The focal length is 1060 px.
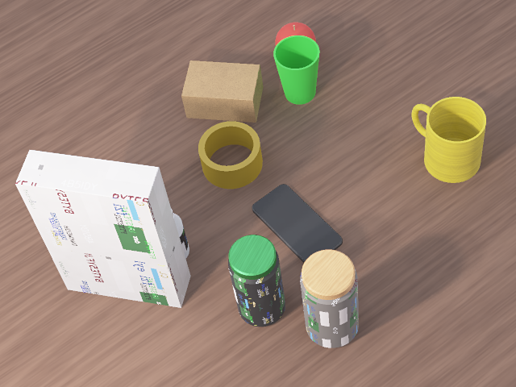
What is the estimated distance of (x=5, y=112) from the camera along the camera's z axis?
70.11 inches

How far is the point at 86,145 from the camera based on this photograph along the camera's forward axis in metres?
1.725

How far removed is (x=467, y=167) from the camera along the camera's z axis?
1590 millimetres

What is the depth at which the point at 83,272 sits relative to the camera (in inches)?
59.71

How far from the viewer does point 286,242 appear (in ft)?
5.177

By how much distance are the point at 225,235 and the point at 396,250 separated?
0.842 feet

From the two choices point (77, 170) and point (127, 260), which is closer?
point (77, 170)

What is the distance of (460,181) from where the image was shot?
1618mm

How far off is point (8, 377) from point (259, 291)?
387mm

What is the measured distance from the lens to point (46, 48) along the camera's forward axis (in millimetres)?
1854

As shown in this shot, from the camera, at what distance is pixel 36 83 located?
5.940ft

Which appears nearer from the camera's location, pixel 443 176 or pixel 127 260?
pixel 127 260

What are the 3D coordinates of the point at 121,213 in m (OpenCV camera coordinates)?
(-0.173, 0.025, 1.349)

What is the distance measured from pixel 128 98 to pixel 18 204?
0.845 ft

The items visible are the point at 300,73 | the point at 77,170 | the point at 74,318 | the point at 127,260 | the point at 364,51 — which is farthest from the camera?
the point at 364,51

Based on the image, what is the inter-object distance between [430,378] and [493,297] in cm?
15.4

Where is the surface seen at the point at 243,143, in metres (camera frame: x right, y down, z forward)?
(-0.024, -0.079, 1.690)

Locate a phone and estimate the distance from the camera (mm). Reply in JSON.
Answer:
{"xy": [296, 222], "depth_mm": 1595}
